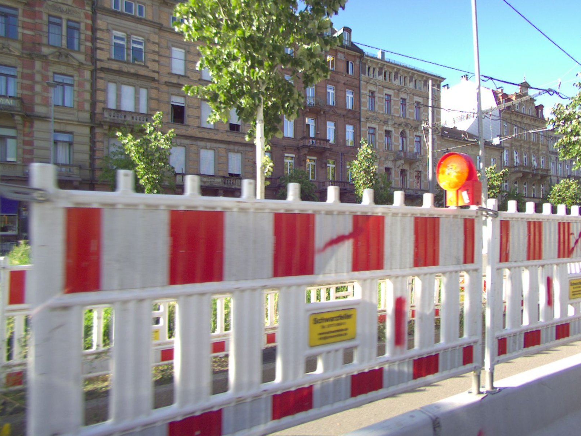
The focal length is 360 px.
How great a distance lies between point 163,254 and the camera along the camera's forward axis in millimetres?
12084

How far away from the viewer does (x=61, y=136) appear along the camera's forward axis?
25.3 meters

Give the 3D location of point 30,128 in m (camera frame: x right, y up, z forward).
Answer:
(-17.02, 5.61, 24.18)

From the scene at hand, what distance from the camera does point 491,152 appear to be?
47.3 m

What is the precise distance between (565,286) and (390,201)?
25430mm

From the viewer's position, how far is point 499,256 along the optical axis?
7.05 feet

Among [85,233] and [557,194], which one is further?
[557,194]

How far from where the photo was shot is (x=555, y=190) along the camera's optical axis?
1083 inches

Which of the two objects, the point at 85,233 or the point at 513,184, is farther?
the point at 513,184

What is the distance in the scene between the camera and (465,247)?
198 centimetres

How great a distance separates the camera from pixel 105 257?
11581 millimetres

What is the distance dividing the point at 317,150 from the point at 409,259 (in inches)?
1309

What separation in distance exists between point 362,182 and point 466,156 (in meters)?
33.5

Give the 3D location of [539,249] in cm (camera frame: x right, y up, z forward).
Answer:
(174, -21, 244)

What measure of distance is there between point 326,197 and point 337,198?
1228mm

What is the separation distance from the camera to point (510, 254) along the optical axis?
222 centimetres

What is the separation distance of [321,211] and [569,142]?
25.3 m

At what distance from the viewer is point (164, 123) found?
1.26 metres

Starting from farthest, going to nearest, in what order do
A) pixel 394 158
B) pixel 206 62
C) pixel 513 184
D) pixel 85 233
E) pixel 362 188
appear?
pixel 513 184, pixel 394 158, pixel 85 233, pixel 362 188, pixel 206 62

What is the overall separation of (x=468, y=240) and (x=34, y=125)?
2887cm

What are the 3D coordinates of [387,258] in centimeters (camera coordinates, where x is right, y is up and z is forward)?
(46, -18, 168)

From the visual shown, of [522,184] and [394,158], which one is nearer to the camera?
[394,158]

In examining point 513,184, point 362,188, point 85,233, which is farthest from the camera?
point 513,184
